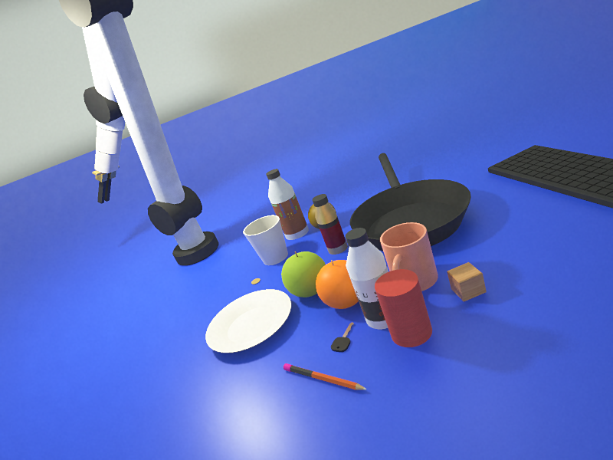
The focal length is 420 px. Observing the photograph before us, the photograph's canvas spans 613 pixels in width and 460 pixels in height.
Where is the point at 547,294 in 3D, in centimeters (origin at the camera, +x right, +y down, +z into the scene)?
(32.8, 8.7, 56.9)

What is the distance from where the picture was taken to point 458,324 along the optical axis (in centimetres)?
57.6

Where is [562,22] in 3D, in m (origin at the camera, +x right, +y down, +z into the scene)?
(1.281, -1.039, 2.093)

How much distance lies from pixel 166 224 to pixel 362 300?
1.994 feet

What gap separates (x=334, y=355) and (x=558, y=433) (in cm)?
28.7

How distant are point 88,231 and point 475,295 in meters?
1.601

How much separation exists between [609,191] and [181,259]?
913mm

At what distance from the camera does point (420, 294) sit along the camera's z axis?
21.59 inches

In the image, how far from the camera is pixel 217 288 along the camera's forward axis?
2.979 ft

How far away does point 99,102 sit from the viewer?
1033mm

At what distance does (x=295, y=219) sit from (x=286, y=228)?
2.9 centimetres

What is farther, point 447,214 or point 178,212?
point 178,212

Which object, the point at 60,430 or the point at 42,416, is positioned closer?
the point at 60,430

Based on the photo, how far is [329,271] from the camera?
0.668 metres

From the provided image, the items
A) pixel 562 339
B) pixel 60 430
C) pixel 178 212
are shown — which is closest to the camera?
pixel 562 339

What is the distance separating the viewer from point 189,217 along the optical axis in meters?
1.050

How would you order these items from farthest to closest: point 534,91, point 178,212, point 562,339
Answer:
point 534,91 → point 178,212 → point 562,339

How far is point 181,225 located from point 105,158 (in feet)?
1.015

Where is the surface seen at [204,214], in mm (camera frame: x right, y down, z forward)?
(-342, -53, 1395)

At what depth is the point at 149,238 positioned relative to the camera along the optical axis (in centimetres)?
136.8

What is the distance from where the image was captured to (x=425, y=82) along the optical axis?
1.980 metres

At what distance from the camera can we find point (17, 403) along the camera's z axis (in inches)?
30.97

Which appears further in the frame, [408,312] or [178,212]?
[178,212]
